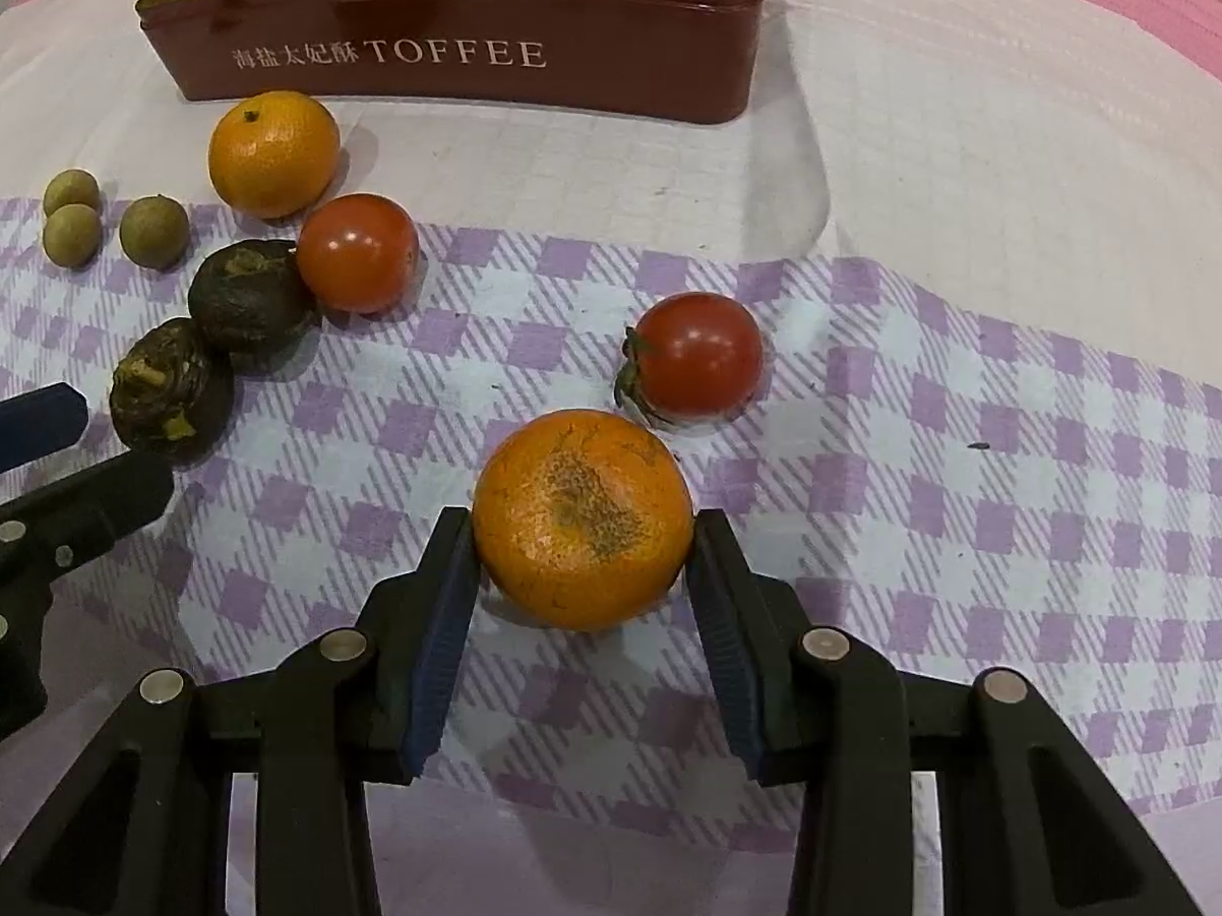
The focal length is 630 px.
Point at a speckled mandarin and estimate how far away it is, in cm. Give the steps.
Position in the image: (583, 522)
Endpoints: (521, 427), (645, 612)
Size in the image = √((645 − 521)² + (612 − 427)²) = 223 px
True size ≈ 4.0 cm
Distance from the camera = focal length × true size / size in the image = 630 × 4.0 / 223 = 11.3 cm
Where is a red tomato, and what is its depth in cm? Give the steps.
Position in the image: (699, 354)
Endpoints: (623, 356), (765, 361)
Size in the image = √((765 − 623)² + (361 − 356)²) = 142 px
True size ≈ 3.0 cm
Distance from the camera = focal length × true size / size in the image = 630 × 3.0 / 142 = 13.3 cm
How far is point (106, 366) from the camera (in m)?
0.160
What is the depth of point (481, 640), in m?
0.125
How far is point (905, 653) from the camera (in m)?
0.108
